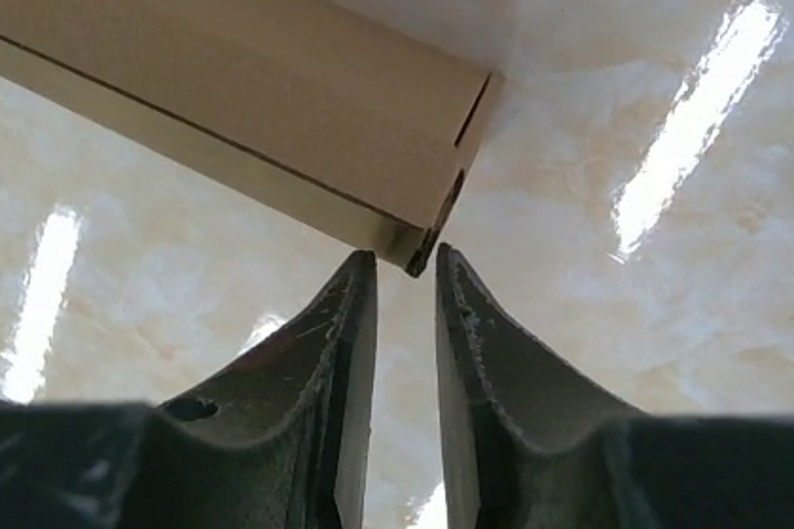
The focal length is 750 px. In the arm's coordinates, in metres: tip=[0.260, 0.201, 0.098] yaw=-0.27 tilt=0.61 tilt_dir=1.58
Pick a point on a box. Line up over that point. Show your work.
Box: pixel (324, 114)
Going straight down, the gripper lands at: (407, 261)
Offset right in the picture ≈ -0.014 m
Offset up in the picture ≈ 0.031 m
Picture right, in the arm's axes = (cos(yaw), sin(yaw)) = (cos(-0.27), sin(-0.27)) = (0.964, -0.267)
Picture up, in the arm's axes = (-sin(yaw), cos(yaw)) = (0.267, 0.964)
Move = offset right × picture right + offset up × picture up = -0.014 × (0.964, -0.267) + 0.031 × (0.267, 0.964) = (-0.005, 0.034) m
Goal = tip + move = (0.260, 0.201) + (-0.005, 0.034) = (0.255, 0.235) m
Length of the move = √((-0.005)² + 0.034²) = 0.034 m
Lined up to begin with (within 0.02 m)? 0.034 ≥ 0.02, so no
